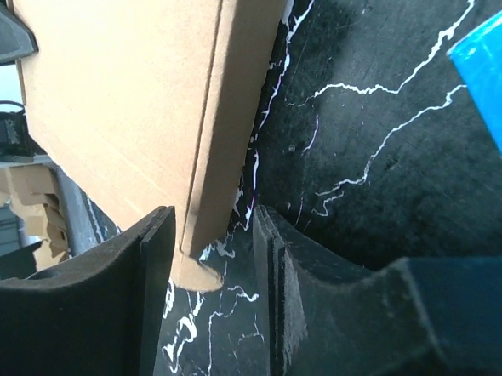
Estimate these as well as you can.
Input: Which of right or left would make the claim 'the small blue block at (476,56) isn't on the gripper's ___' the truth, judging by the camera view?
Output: left
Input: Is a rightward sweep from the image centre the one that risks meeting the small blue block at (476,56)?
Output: yes
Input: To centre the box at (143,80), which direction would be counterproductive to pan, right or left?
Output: right
